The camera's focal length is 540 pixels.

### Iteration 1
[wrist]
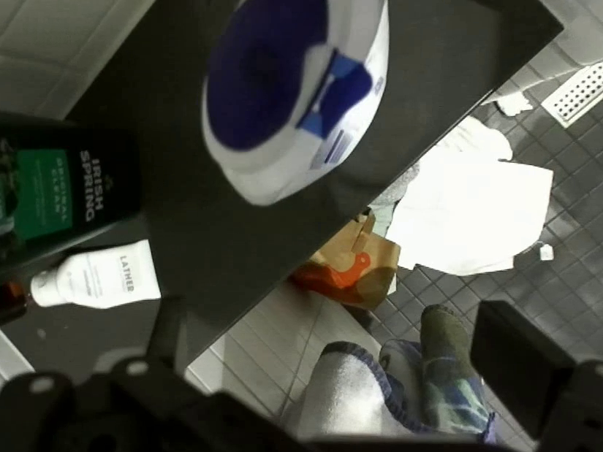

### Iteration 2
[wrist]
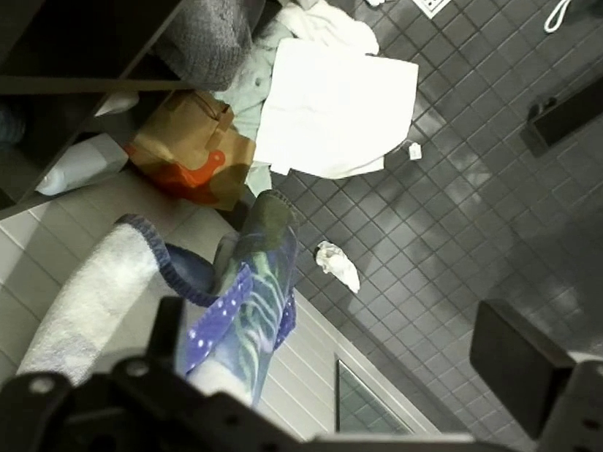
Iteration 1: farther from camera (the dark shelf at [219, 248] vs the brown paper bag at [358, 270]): the brown paper bag
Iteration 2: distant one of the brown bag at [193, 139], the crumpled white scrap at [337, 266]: the crumpled white scrap
